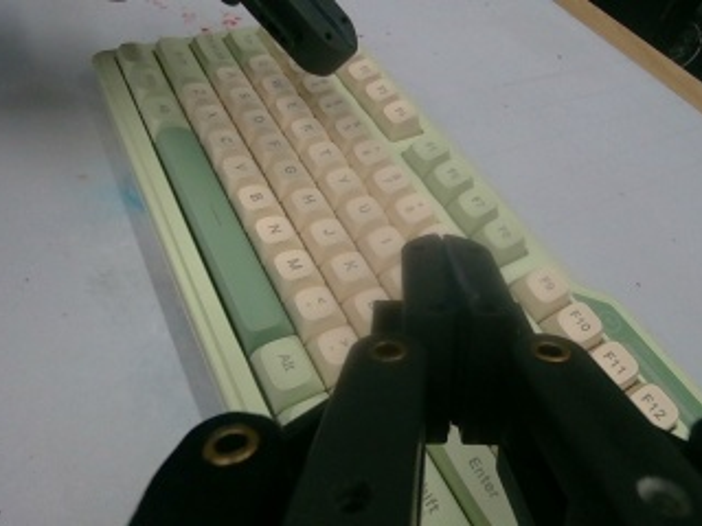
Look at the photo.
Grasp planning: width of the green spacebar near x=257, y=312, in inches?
0.7 in
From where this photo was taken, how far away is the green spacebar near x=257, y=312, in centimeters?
16.7 cm
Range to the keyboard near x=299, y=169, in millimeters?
211 mm
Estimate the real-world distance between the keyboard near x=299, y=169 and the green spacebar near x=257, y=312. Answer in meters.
0.073 m
